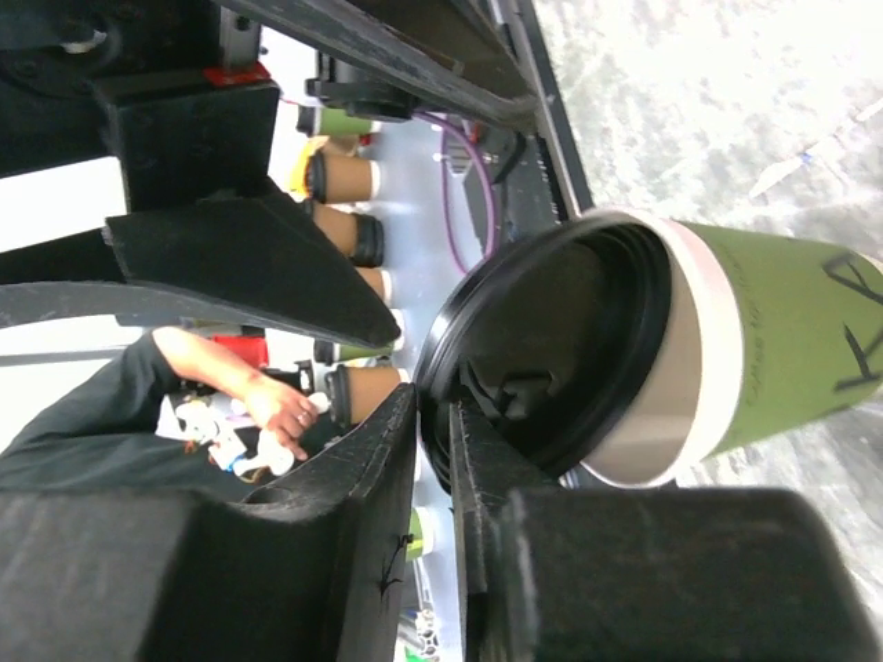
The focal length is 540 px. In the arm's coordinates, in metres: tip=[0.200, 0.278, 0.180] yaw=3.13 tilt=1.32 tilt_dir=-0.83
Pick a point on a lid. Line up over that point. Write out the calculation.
Lid: at (549, 331)
Spot straight below the gripper: (433, 394)
Offset right in the picture ≈ -0.002 m
Offset up in the picture ≈ 0.016 m
Picture right, in the arm's axes = (cos(yaw), sin(yaw)) = (cos(3.13), sin(3.13)) = (-1.000, 0.012)
Picture up, in the arm's axes = (-sin(yaw), cos(yaw)) = (-0.012, -1.000)
Move = offset right · picture right + offset up · picture up = -0.002 · (-1.000, 0.012) + 0.016 · (-0.012, -1.000) = (0.002, -0.016) m
New position = tip + move = (0.200, 0.278) + (0.002, -0.016) = (0.202, 0.262) m
Length of the move = √(0.002² + (-0.016)²) = 0.016 m
Lined up to begin with (within 0.02 m)? 0.016 < 0.02, so yes
